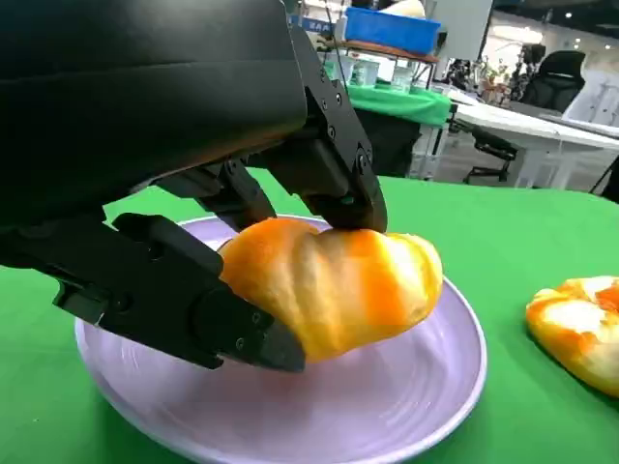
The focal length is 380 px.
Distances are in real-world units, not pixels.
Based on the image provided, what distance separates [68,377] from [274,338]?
0.356 feet

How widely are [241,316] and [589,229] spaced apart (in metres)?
0.492

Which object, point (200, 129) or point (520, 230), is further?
point (520, 230)

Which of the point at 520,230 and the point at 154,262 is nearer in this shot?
the point at 154,262

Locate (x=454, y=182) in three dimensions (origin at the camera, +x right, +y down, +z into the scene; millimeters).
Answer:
(1192, -440, 3259)

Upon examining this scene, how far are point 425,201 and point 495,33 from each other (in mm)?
5525

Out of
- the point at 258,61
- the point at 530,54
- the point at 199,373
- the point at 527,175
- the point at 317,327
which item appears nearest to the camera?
the point at 258,61

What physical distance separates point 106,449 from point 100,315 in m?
0.088

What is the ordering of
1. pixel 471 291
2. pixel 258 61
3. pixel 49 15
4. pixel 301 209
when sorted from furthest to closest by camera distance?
pixel 301 209, pixel 471 291, pixel 258 61, pixel 49 15

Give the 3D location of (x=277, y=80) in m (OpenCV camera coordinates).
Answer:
(-0.008, -0.032, 0.080)

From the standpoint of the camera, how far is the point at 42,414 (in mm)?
143

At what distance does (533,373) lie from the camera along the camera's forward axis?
20.4 centimetres

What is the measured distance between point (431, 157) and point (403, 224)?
2.202 ft

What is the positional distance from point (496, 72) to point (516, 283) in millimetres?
5545

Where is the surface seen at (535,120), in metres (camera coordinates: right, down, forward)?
(0.691, -0.356, 1.183)

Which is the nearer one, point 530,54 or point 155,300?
point 155,300

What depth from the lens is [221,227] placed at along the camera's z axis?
0.268 m

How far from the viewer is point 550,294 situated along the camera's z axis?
0.808 feet

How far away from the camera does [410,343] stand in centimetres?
20.9

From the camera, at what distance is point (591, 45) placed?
483.8 centimetres

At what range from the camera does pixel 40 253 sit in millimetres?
69

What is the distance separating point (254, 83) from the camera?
7.6 cm

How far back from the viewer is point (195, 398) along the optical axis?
15.7cm
